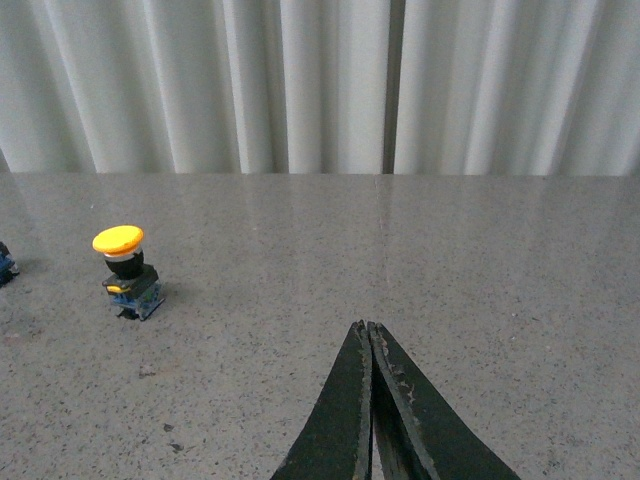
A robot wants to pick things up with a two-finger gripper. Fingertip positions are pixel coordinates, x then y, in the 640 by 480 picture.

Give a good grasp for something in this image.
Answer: [[88, 279], [163, 258]]

